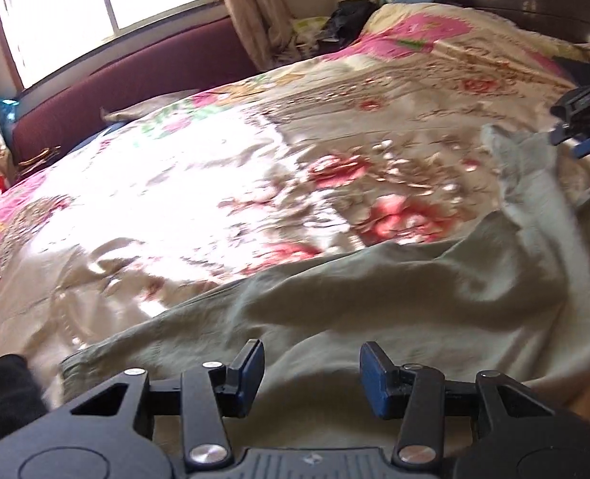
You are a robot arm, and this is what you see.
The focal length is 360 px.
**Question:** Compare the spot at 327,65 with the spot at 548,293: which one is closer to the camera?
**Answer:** The spot at 548,293

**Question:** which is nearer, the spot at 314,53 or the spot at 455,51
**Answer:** The spot at 455,51

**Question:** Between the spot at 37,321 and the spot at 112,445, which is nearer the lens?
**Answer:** The spot at 112,445

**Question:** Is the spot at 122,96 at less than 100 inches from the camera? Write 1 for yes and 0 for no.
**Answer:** 1

